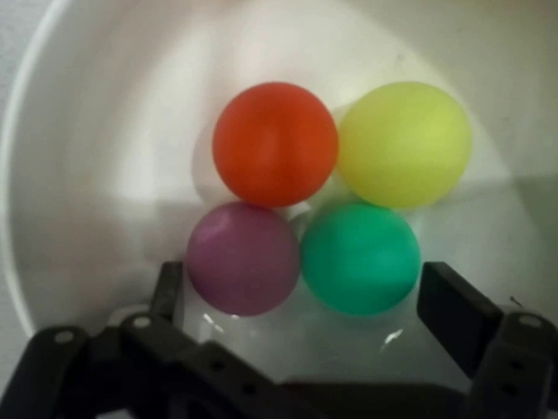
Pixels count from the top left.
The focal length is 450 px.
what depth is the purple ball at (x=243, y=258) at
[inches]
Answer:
5.9 in.
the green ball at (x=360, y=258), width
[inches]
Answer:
1.6 in.
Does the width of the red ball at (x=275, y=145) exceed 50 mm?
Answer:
No.
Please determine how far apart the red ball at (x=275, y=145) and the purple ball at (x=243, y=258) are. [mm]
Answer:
40 mm.
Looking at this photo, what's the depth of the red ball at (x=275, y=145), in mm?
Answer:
132 mm.
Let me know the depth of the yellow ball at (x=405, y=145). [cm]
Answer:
13.6 cm.
